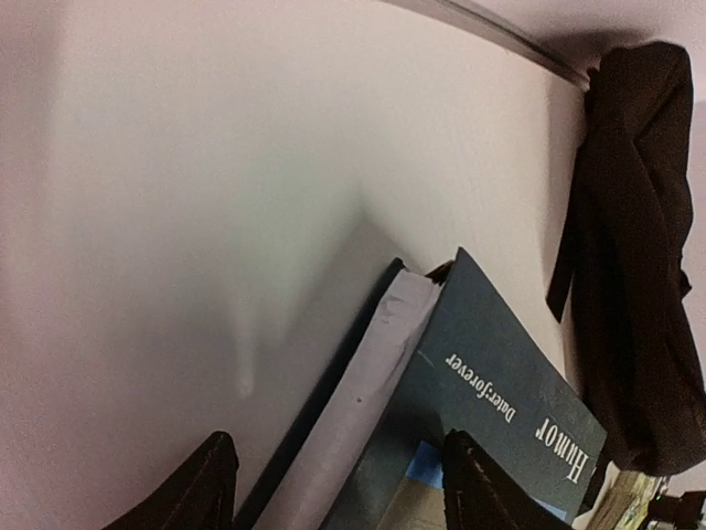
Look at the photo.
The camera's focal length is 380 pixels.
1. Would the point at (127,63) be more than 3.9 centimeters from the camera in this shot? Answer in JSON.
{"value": true}
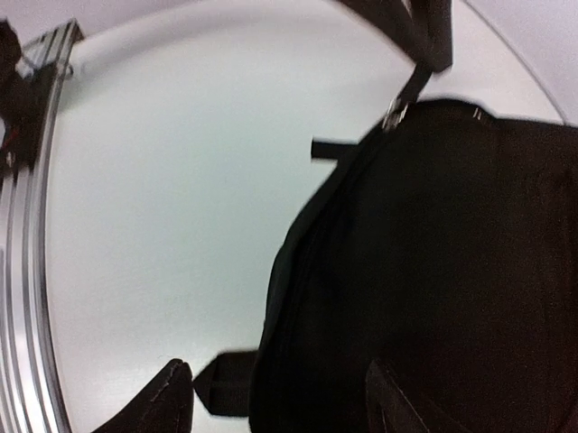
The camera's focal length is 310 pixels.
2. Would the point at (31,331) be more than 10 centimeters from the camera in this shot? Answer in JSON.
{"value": true}
